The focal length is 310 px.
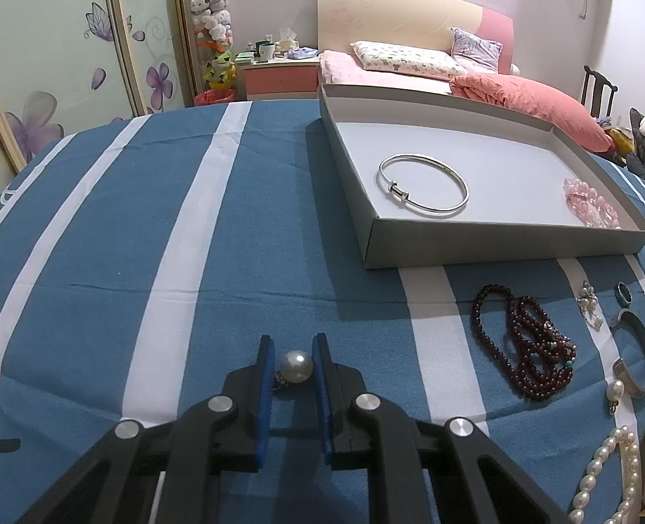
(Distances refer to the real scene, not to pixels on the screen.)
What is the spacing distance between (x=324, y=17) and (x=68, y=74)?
4.980ft

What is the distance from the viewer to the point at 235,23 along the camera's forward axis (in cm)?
147.5

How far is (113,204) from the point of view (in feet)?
0.619

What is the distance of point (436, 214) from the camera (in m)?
0.186

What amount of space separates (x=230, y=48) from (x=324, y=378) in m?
2.073

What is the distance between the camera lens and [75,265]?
149mm

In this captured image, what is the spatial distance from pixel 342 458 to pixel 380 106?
0.297 metres

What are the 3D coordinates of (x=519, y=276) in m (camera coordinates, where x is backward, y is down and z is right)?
(-0.160, 0.008, 0.121)

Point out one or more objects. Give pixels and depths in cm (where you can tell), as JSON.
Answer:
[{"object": "grey tray", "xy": [494, 247], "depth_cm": 15.0}, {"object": "pink bead bracelet", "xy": [590, 201]}, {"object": "silver bangle", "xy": [422, 193]}, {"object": "single pearl pendant", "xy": [296, 367], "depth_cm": 11.3}]

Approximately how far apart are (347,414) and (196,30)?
6.811 ft

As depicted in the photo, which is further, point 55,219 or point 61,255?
point 55,219

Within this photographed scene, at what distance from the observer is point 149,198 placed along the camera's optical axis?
191 millimetres

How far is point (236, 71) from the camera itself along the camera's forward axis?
5.159 feet

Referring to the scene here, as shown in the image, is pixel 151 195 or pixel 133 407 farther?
pixel 151 195

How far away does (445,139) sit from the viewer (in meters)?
0.267

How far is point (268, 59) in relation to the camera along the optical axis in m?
1.487

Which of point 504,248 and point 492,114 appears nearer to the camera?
point 504,248

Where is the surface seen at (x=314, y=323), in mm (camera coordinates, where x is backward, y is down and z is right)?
(-136, 27, -3)
